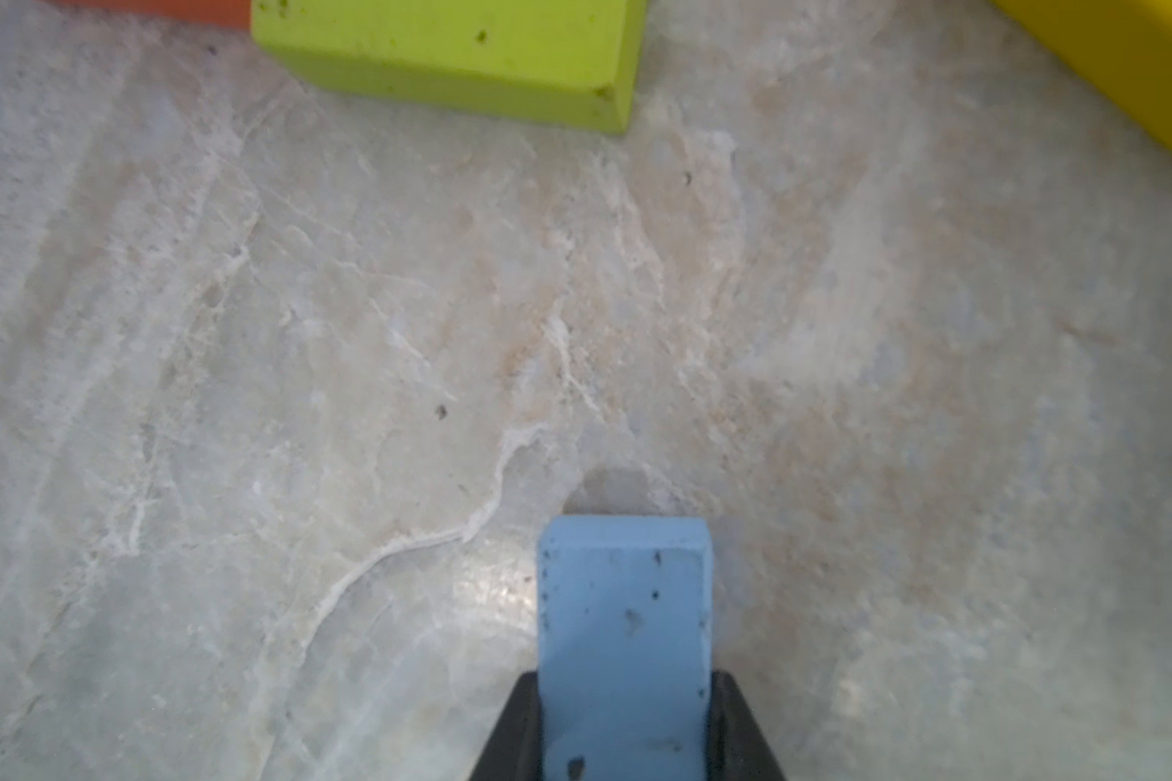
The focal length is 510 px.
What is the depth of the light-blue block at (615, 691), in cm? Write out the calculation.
Physical size ≈ 2.8 cm
Edge pixels: (539, 691), (710, 691)
Apparent size = 710 − 539 = 171 px
Depth = focal length × physical size / apparent size = 510 × 2.8 / 171 = 8.4 cm
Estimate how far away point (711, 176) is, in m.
0.091
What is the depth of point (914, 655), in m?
0.095
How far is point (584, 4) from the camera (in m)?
0.077
